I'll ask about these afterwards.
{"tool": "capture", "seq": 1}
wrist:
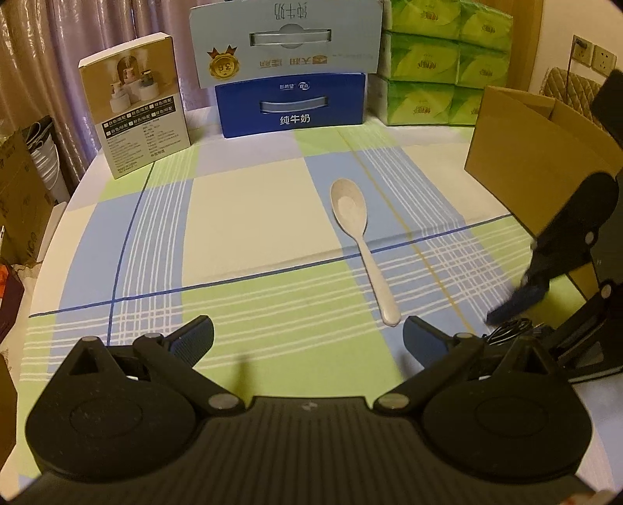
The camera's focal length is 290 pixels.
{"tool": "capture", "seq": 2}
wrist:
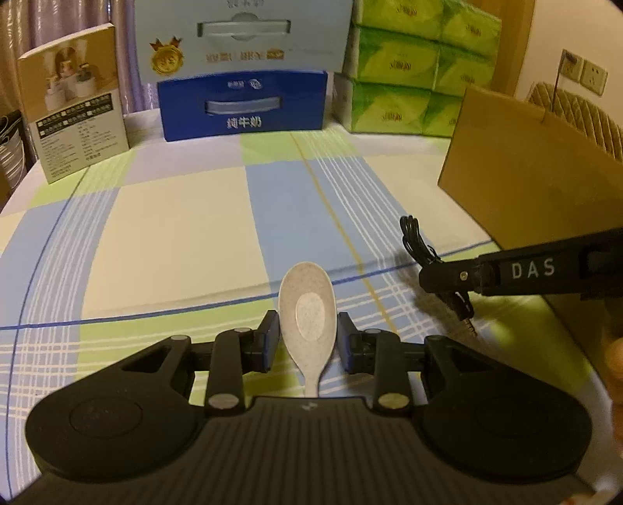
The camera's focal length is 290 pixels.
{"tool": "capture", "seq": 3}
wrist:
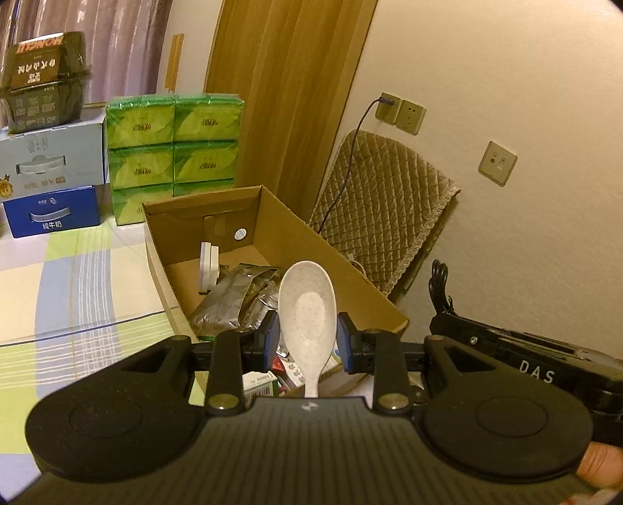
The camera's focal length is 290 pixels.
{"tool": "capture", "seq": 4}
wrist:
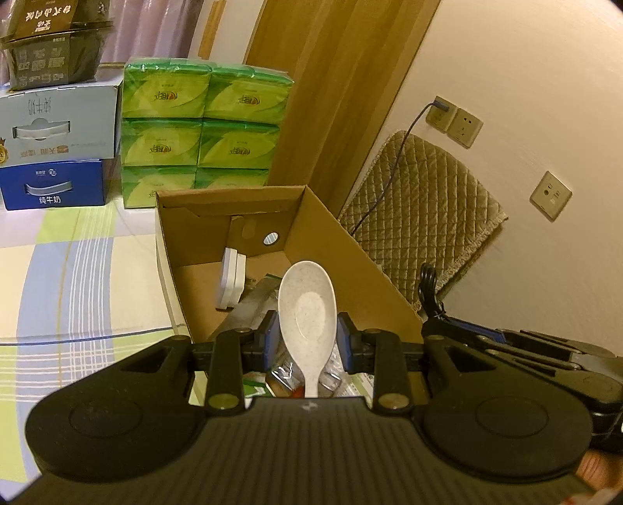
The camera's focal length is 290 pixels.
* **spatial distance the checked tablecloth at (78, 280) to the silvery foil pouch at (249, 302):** 24.8 cm
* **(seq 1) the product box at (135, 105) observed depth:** 30.6 cm
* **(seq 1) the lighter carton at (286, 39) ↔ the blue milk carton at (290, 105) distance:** 10.5 cm
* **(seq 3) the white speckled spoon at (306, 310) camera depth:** 15.9 cm
